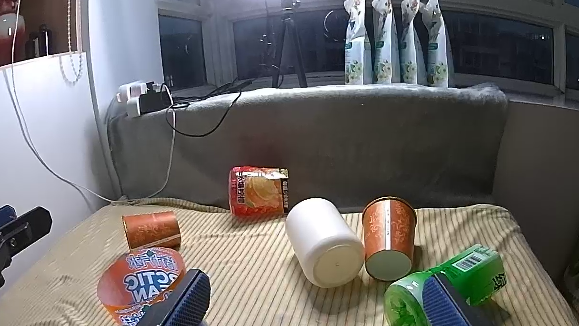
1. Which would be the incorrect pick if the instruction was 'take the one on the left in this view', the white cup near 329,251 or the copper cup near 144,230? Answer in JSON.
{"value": "the white cup"}
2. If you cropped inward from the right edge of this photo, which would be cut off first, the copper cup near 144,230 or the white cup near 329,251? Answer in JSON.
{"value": "the white cup"}
